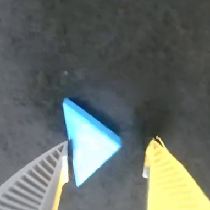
- camera-to-surface at column 196, row 57 distance: 11.1 centimeters
- the blue triangle located at column 90, row 141 distance from viewpoint: 11.7 centimeters
- distance from camera to the surface at column 156, row 86: 11.5 centimeters
- the surface at column 13, row 116 z-depth: 11.7 centimeters
- depth at the surface at column 74, row 43: 10.6 centimeters
- the surface at column 23, row 44 distance from lens: 10.5 centimeters
- the surface at column 165, row 171 z-depth: 10.5 centimeters
